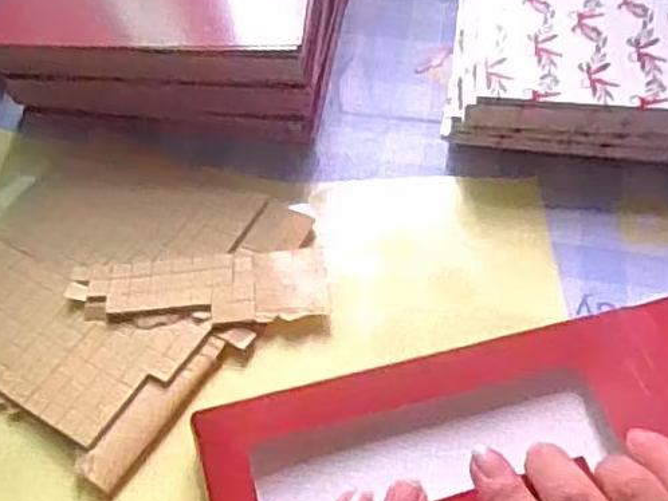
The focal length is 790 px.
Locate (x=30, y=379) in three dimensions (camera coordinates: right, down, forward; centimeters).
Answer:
(-14.0, 5.9, 36.8)

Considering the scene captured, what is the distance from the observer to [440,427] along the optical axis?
1.142 ft

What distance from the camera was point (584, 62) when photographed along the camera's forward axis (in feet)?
1.344

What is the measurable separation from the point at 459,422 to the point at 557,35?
0.215 metres

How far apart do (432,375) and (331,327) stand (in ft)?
0.170

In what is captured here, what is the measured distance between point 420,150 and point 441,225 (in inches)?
2.10

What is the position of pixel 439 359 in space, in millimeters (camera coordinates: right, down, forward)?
(49, 50, 370)

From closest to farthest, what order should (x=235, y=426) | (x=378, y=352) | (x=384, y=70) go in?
(x=235, y=426) < (x=378, y=352) < (x=384, y=70)

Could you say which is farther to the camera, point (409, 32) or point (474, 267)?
point (409, 32)

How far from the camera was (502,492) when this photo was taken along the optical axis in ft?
0.996

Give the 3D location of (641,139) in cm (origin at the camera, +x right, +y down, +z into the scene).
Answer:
(15.7, -5.7, 40.5)

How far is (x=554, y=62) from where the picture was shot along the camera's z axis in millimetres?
411

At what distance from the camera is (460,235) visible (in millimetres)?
408

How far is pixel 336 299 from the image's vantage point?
385 millimetres

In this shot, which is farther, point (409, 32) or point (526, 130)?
point (409, 32)

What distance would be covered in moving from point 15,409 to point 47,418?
0.062 ft

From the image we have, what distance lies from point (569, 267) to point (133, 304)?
21.3cm

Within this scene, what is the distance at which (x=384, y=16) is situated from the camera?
51.3 centimetres

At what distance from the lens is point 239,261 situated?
1.298ft

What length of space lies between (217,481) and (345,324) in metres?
0.096

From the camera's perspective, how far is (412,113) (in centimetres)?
46.1

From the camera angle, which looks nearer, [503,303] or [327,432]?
[327,432]

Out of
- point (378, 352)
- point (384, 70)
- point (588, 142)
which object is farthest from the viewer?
point (384, 70)
